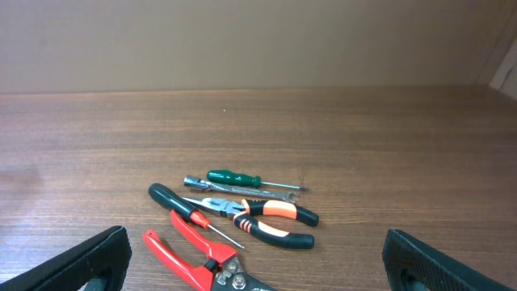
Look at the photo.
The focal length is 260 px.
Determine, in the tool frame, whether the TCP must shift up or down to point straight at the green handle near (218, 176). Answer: down
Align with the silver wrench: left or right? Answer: left
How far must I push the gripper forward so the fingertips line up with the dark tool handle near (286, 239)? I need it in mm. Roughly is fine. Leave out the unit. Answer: 133
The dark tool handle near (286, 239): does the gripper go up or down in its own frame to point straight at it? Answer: down
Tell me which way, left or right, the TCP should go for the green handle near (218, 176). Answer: left
